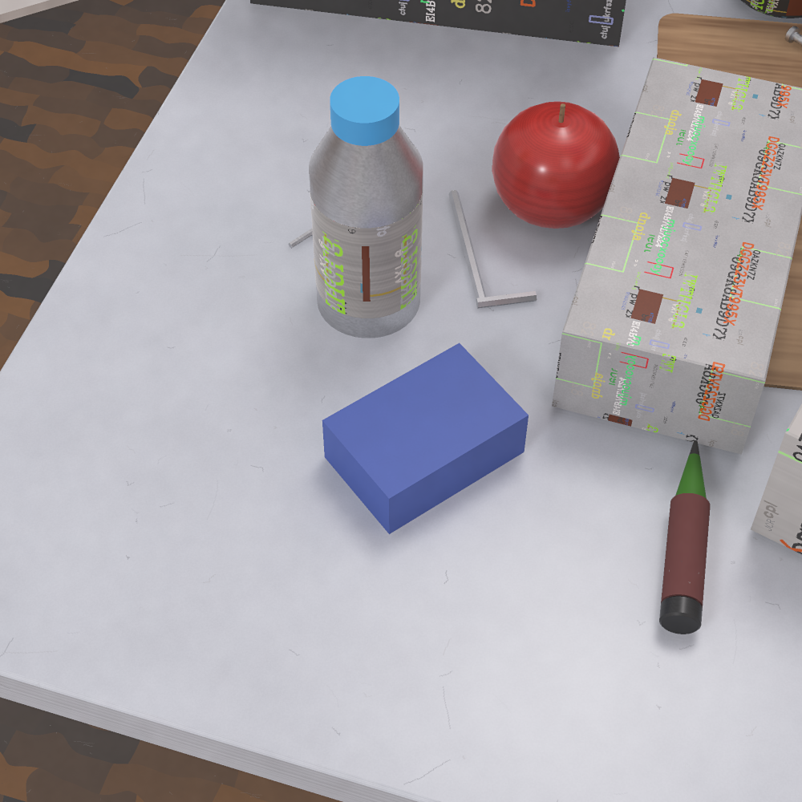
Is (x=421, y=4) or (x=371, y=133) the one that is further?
(x=421, y=4)

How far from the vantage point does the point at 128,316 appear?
734 mm

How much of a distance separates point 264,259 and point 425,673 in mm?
246

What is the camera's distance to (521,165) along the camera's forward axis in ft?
2.400

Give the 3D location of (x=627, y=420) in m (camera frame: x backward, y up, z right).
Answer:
(-0.689, -0.009, 0.105)

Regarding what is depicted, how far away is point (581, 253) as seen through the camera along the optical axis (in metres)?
0.761

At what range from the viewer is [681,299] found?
26.17 inches

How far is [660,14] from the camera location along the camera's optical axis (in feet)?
2.876

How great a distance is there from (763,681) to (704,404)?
0.125 metres

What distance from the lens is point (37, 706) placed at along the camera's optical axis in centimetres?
63.4

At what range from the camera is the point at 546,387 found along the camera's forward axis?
709 millimetres

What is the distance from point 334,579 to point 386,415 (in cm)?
7.6

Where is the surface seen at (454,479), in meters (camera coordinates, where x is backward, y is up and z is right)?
(-0.661, -0.035, 0.024)

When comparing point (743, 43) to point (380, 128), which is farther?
point (743, 43)

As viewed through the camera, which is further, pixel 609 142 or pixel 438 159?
pixel 438 159

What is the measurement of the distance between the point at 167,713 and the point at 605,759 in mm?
178

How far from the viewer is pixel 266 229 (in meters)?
0.770
